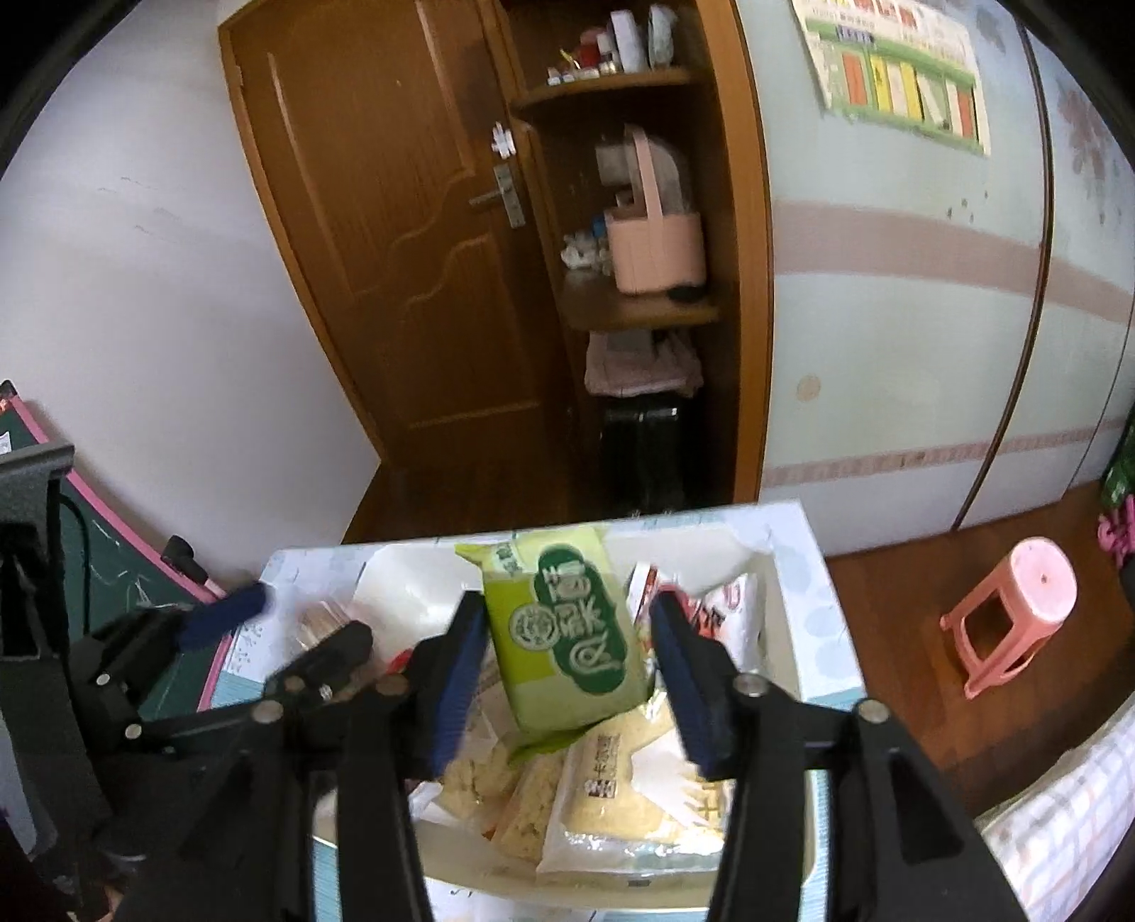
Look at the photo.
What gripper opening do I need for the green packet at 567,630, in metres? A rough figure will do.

0.04 metres

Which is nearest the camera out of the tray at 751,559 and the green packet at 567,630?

the green packet

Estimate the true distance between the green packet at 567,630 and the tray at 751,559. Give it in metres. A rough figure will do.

0.23 metres

